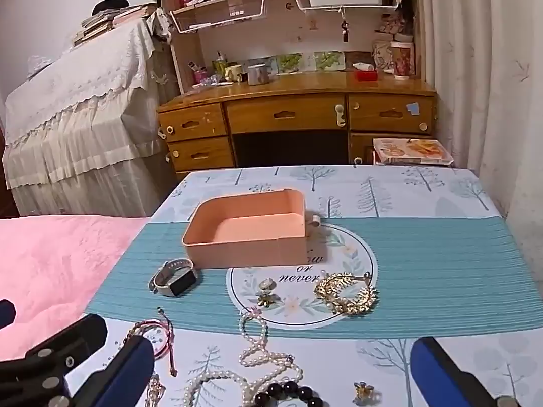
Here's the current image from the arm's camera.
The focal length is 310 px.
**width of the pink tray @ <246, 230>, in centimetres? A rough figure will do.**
That'd be about 19 cm.

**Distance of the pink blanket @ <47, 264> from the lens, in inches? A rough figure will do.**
About 29 in.

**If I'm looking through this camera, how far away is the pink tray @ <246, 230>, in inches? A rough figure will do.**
It's roughly 20 in from the lens.

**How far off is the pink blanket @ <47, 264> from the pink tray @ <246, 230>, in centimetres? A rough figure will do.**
They're about 70 cm apart.

